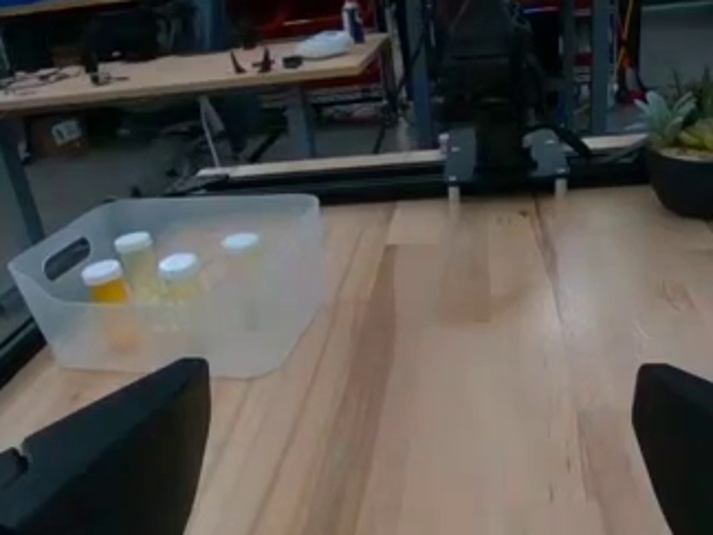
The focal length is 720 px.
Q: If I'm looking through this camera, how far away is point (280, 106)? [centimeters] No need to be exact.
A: 352cm
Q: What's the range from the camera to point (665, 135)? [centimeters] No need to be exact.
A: 62cm
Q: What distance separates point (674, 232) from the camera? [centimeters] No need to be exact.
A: 59cm
